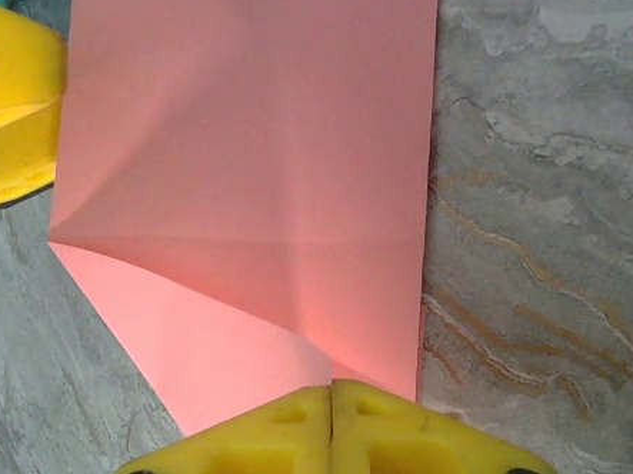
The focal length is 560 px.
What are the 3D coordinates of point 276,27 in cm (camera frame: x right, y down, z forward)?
(-1.0, -5.2, 13.4)

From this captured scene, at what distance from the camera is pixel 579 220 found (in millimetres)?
100

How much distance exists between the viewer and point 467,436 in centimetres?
7.3

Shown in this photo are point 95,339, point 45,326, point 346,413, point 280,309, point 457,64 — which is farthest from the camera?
point 45,326

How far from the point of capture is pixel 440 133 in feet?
0.39

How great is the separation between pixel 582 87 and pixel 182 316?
108 millimetres

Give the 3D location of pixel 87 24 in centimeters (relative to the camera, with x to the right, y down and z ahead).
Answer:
(-6.3, -5.9, 15.1)

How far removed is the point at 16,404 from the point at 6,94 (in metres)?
0.23

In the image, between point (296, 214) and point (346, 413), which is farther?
point (296, 214)

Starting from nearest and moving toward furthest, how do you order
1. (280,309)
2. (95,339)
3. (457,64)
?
(457,64)
(280,309)
(95,339)

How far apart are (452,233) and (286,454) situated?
6.2cm

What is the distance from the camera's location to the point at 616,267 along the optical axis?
96 millimetres

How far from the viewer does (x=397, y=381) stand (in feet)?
0.41

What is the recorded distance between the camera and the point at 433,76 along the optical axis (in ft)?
0.39

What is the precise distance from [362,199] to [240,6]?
0.06 meters

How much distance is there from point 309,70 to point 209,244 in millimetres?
50

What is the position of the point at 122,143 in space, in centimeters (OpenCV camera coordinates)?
(-5.1, -2.5, 14.6)

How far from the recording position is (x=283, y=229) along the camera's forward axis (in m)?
0.14

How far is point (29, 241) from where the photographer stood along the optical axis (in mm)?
271

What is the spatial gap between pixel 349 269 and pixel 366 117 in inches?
1.37

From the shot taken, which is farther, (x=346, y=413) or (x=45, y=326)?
(x=45, y=326)

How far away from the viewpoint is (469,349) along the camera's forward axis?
11.6cm

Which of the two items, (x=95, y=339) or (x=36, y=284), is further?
(x=36, y=284)
